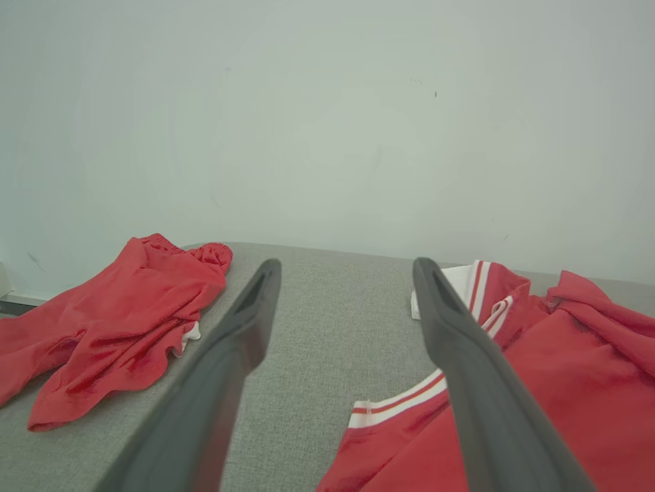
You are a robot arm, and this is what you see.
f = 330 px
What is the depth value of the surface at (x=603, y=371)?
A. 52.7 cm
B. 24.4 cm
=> B. 24.4 cm
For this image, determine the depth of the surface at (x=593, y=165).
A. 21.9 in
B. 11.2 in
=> A. 21.9 in
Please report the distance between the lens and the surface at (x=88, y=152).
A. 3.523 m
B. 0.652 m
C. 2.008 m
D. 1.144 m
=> B. 0.652 m
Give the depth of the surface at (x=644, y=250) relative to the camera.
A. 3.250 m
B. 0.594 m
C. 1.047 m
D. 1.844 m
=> B. 0.594 m
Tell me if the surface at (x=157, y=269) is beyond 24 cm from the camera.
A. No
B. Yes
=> B. Yes
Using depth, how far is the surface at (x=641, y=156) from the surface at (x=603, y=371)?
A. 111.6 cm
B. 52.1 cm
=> B. 52.1 cm
